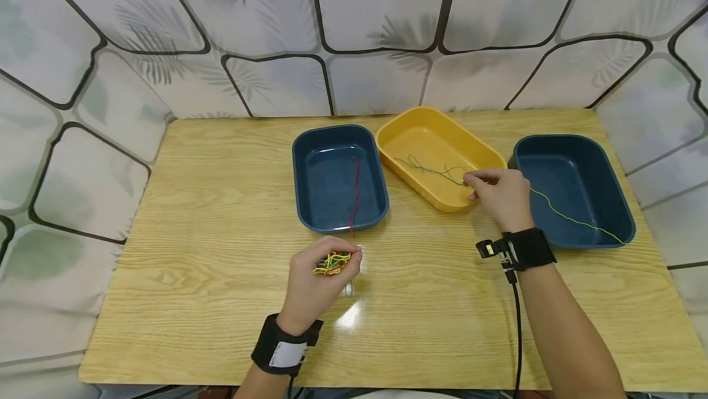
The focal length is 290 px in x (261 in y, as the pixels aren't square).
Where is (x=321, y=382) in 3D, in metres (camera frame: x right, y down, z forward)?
(-0.051, 0.314, 0.461)

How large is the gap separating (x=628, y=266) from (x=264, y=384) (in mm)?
624

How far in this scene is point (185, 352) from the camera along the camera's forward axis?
0.493 m

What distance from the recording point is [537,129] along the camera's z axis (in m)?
0.661

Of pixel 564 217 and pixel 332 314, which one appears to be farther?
pixel 564 217

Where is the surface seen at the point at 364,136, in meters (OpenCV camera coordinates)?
(0.021, -0.142, 0.598)

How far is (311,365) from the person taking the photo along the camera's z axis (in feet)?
1.545

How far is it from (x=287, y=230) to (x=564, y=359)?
18.50 inches

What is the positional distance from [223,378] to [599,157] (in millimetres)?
791

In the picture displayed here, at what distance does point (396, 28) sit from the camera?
47.3cm

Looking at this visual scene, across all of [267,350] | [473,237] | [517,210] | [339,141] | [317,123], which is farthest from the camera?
[317,123]

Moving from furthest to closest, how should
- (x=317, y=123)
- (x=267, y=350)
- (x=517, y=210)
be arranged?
(x=317, y=123)
(x=517, y=210)
(x=267, y=350)

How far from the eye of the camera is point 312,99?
0.621 metres

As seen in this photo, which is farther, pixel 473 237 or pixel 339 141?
pixel 339 141

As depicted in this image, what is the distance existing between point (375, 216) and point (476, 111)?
1.228 feet

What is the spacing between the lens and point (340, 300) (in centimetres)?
51.8

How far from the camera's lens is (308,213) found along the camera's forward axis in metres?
0.560

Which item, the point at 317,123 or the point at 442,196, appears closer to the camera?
the point at 442,196

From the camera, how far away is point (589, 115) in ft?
2.171

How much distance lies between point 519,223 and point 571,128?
16.49 inches

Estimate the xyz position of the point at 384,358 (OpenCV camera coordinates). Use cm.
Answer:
(5.0, 28.3, 47.6)

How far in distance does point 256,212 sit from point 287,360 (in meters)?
0.329

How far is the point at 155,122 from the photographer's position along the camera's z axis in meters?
0.665
